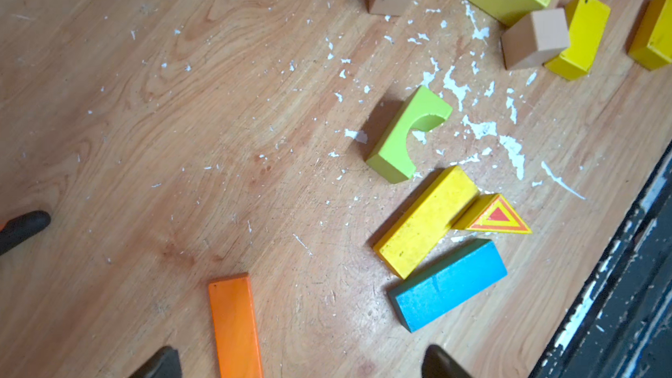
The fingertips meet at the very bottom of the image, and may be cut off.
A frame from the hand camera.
**tool tip to the yellow cube at column 586, row 10, in tool frame
Reply in plain English.**
To get to the yellow cube at column 586, row 10: 24.3 cm right, 12.2 cm up and 21.2 cm forward.

